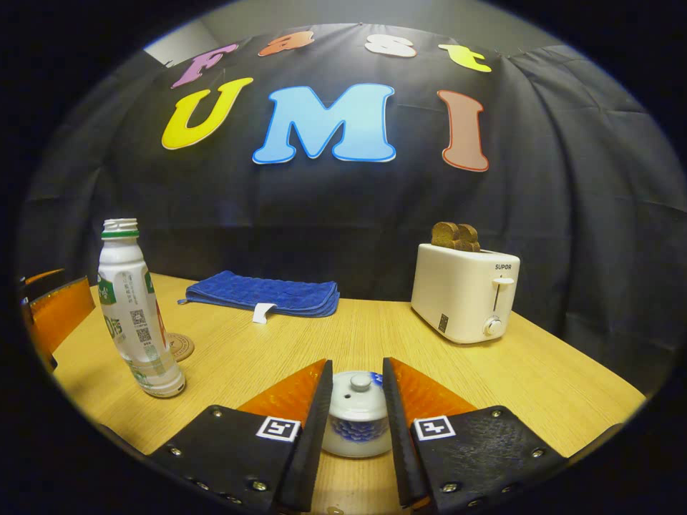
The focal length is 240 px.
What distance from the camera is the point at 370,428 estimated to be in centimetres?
10.6

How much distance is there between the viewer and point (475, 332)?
29.2cm

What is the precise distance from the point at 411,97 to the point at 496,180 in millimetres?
360

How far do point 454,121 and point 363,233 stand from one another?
1.486 ft

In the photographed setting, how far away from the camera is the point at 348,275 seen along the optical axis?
22.31 inches

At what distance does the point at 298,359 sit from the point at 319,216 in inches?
14.89

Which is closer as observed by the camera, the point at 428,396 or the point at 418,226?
the point at 428,396

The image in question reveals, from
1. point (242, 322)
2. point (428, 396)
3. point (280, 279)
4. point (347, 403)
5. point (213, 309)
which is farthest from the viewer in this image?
point (280, 279)

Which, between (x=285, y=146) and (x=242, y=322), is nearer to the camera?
(x=242, y=322)

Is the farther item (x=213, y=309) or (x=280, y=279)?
(x=280, y=279)

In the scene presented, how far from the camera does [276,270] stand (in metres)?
0.582

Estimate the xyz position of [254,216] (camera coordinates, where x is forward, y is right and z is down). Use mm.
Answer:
(554, -233, -122)

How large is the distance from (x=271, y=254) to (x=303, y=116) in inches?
17.18

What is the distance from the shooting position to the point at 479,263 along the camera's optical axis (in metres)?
0.283

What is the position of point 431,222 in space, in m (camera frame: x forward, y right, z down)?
(0.528, 0.216, -0.101)

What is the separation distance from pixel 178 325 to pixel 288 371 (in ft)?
0.811

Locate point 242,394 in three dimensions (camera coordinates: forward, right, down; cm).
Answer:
(18.8, -11.4, 16.8)

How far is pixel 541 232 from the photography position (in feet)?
1.408

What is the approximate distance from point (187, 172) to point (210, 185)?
0.393 feet

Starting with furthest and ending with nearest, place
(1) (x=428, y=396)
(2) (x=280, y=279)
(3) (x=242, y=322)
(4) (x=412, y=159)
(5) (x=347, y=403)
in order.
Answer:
(2) (x=280, y=279) → (4) (x=412, y=159) → (3) (x=242, y=322) → (5) (x=347, y=403) → (1) (x=428, y=396)

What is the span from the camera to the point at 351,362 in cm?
27.7

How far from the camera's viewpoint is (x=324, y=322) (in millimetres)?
417

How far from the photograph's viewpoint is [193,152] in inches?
20.54
